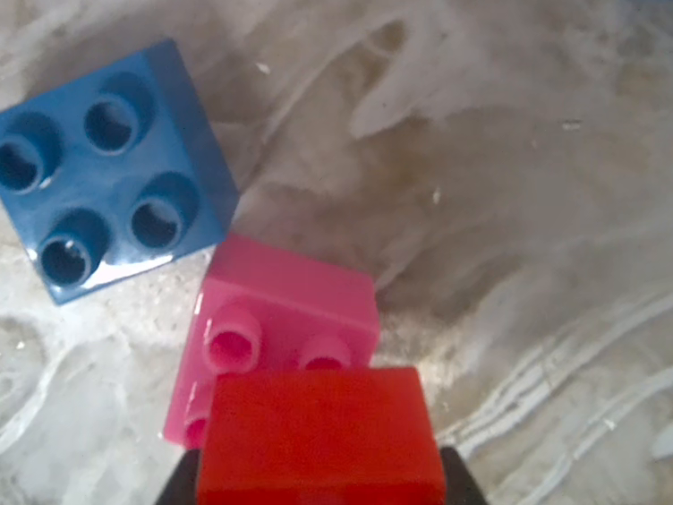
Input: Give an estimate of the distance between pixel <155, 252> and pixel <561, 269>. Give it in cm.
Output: 7.9 cm.
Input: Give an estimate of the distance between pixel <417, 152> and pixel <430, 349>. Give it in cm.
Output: 4.0 cm.
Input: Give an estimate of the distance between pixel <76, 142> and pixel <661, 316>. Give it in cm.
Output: 11.7 cm.
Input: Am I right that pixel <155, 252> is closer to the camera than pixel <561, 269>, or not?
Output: Yes.
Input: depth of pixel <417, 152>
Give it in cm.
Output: 11.4 cm.
